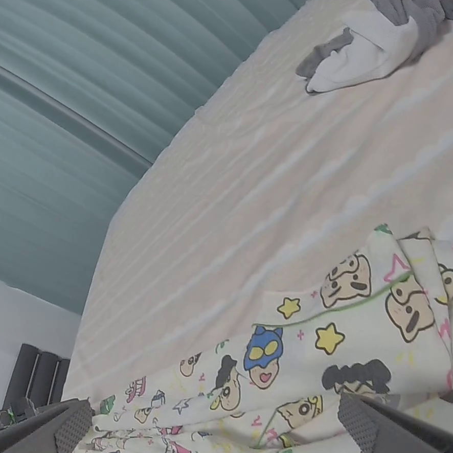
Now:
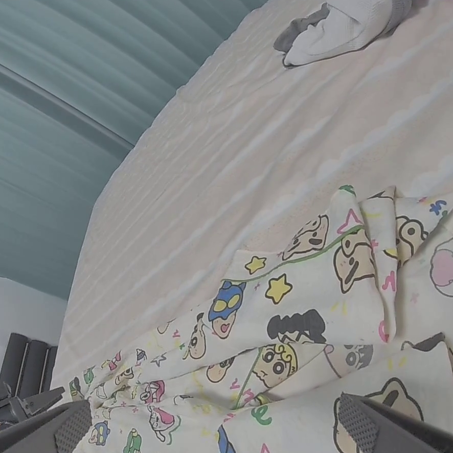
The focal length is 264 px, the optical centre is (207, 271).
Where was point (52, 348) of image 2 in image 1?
[63, 361]
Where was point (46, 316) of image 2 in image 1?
[58, 329]
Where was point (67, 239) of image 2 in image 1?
[82, 253]
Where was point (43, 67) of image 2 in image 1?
[63, 83]
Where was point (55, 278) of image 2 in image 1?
[68, 292]
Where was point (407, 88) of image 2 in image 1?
[434, 122]
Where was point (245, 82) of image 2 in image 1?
[265, 106]
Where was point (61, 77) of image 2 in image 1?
[81, 94]
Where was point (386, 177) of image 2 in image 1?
[416, 216]
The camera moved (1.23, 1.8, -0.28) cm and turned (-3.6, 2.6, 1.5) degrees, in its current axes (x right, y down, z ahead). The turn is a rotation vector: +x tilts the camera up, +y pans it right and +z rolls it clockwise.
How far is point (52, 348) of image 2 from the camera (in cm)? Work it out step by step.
In image 1: (63, 361)
Lens distortion: too large to triangulate
Estimated depth ≈ 204.5 cm
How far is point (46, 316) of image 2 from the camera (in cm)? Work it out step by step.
In image 1: (58, 329)
Lens distortion: too large to triangulate
Estimated depth ≈ 216.9 cm
